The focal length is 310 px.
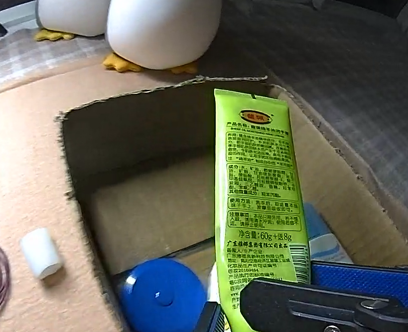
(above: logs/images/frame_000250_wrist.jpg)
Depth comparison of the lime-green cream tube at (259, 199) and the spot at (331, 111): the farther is the spot at (331, 111).
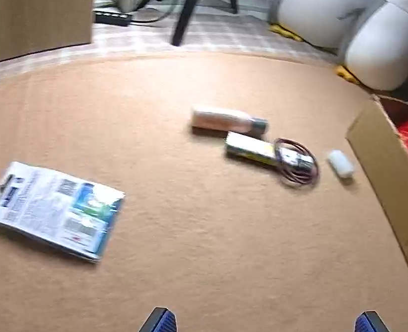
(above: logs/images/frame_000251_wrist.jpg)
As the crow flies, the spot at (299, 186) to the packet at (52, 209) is 21cm.
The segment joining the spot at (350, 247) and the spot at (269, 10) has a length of 44cm.
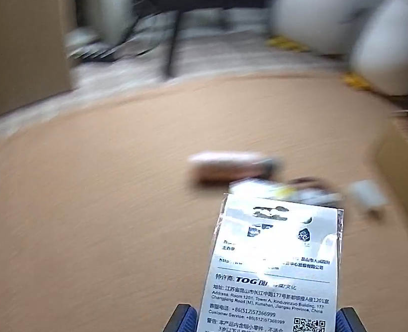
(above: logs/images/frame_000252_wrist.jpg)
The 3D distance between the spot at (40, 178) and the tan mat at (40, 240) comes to 6cm.
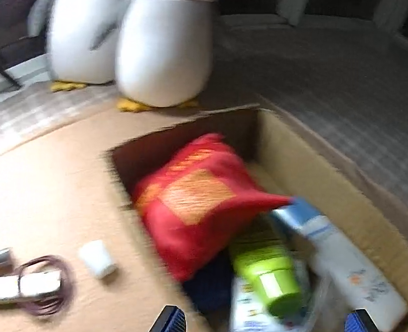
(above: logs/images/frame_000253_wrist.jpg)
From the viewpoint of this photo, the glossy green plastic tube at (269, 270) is 19cm away.
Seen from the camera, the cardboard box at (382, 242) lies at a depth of 22cm.
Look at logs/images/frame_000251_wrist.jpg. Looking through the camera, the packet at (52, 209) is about 20cm away.
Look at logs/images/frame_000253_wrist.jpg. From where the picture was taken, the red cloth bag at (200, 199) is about 20cm away.
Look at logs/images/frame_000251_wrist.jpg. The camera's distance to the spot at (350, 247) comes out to 23cm.
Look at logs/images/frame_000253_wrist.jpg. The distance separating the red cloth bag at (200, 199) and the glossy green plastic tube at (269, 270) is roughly 6cm.
